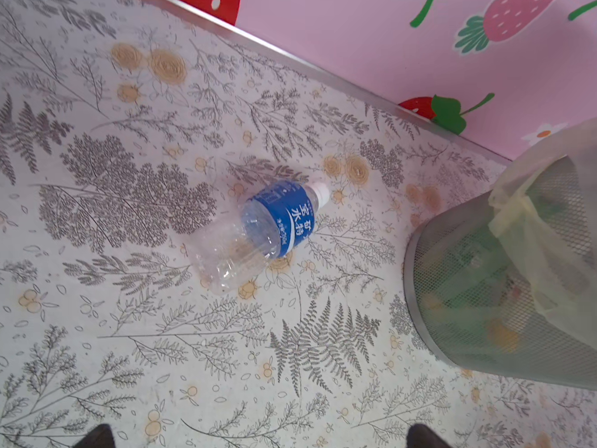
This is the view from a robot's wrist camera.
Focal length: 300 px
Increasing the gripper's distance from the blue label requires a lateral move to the left.
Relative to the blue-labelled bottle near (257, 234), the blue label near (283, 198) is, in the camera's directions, 0.025 meters to the right, 0.033 meters up and 0.008 meters forward.
